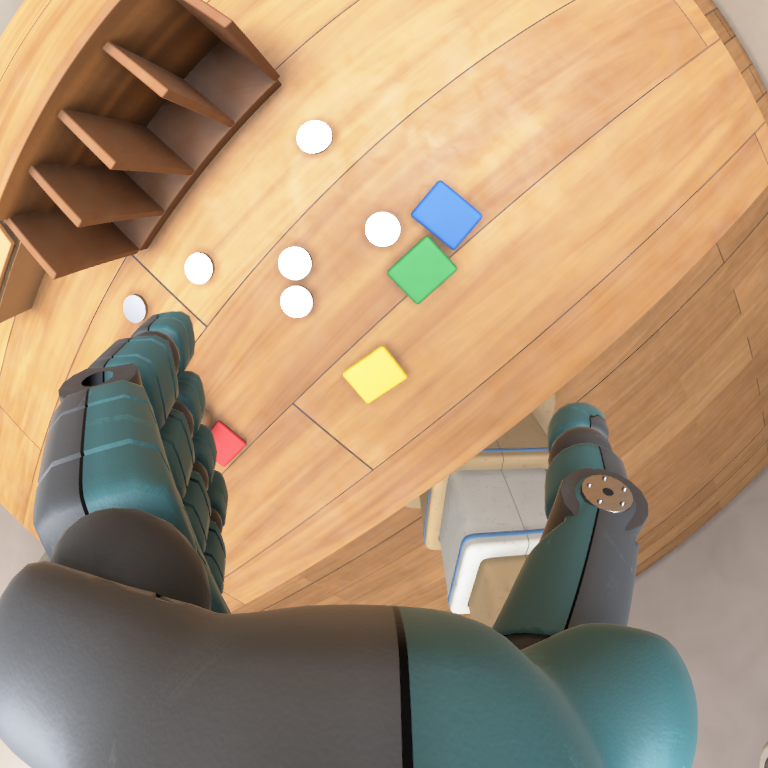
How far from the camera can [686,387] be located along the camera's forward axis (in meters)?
1.335

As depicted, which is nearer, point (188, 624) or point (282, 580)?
point (188, 624)

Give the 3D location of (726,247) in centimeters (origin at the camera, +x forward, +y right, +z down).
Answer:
(107.0, 136.9, -54.6)

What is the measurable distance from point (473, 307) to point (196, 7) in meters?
0.390

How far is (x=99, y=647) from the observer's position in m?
0.025

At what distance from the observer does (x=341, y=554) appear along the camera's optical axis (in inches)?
66.84

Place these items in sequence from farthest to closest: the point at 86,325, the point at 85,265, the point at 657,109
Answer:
the point at 86,325
the point at 657,109
the point at 85,265

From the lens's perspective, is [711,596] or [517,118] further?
[711,596]

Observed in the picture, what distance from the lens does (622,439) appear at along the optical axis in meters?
1.439

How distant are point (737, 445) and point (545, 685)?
242.0cm

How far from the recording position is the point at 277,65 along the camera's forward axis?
0.301m

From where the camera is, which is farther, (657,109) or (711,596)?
(711,596)

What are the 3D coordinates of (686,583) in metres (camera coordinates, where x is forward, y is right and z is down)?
(1.600, 1.779, 1.173)

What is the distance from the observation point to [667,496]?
1608 mm

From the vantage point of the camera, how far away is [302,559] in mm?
596

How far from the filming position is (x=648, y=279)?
0.398 meters

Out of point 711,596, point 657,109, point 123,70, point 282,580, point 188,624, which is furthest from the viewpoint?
point 711,596

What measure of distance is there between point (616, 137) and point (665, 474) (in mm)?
1802

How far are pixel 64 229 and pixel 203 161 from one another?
0.159 meters

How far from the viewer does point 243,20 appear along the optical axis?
272 millimetres

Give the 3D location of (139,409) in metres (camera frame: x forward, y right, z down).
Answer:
(0.073, -0.053, 0.005)

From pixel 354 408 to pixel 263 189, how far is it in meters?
0.274

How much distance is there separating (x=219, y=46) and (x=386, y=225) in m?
0.274
